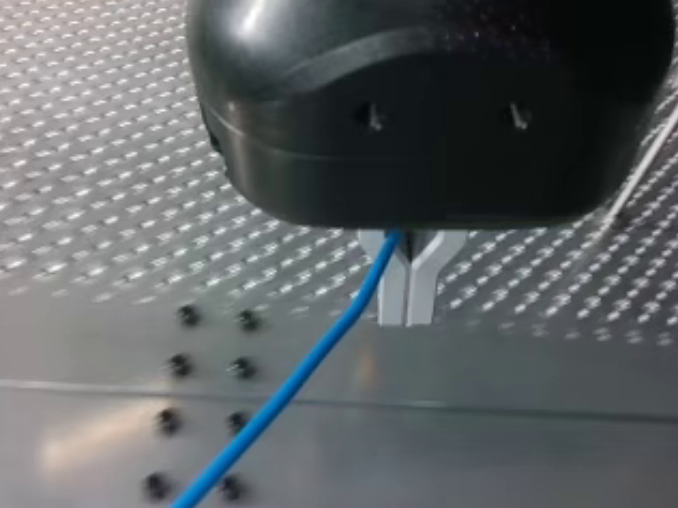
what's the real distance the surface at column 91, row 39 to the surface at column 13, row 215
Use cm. About 19.5 cm
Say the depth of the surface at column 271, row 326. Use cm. About 34.2 cm
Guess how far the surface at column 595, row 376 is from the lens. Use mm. About 355 mm
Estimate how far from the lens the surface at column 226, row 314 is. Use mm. About 344 mm
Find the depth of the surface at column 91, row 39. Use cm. About 50.4 cm
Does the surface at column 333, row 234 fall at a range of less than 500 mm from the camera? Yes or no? Yes
